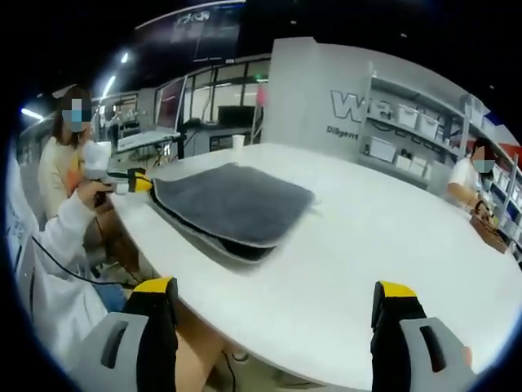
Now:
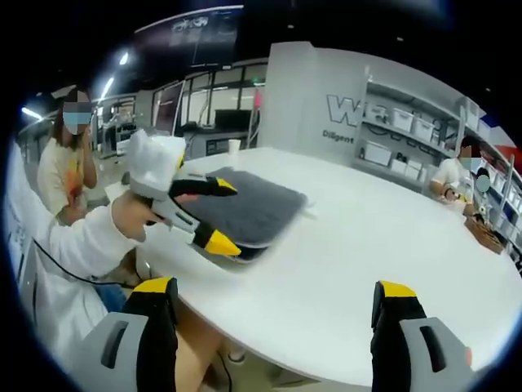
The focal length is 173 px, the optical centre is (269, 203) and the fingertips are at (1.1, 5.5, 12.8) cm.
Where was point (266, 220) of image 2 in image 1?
[272, 218]
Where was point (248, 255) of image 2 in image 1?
[254, 255]
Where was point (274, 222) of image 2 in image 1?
[280, 220]
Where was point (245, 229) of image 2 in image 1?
[251, 228]
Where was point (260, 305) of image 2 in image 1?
[266, 307]
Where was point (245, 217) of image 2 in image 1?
[251, 215]
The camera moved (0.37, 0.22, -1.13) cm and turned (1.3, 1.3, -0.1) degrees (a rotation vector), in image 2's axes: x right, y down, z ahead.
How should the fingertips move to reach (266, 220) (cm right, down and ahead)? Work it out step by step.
Same point in image 1: (272, 218)
Lens distortion: small
Corrected for the turn = (272, 218) rotated by (-1.3, -1.3, 0.1) degrees = (268, 222)
Parallax in x = 268 − 266 = 2 px, too small to triangulate
Estimated depth ≈ 37.0 cm
Right of the camera = (x − centre x) × depth ÷ focal length = (266 − 269) × 37.0 ÷ 173 = -0.6 cm
Down from the camera = (y − centre y) × depth ÷ focal length = (220 − 203) × 37.0 ÷ 173 = 3.6 cm
Offset = (right, down, depth) − fingertips = (-0.6, 3.6, 37.0) − (1.1, 5.5, 12.8) = (-1.7, -1.9, 24.2) cm
Would the fingertips close on that exact spot? no
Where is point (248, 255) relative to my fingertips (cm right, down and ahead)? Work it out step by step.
Same point in image 1: (254, 255)
Lens distortion: small
Corrected for the turn = (254, 255) rotated by (-1.3, -1.3, 0.1) degrees = (250, 259)
Parallax in y = 259 − 255 = 4 px, too small to triangulate
Estimated depth ≈ 27.0 cm
Right of the camera ≈ -3.3 cm
Down from the camera ≈ 8.4 cm
Offset = (right, down, depth) − fingertips = (-3.3, 8.4, 27.0) − (1.1, 5.5, 12.8) = (-4.4, 2.9, 14.2) cm
Would the fingertips close on that exact spot? no
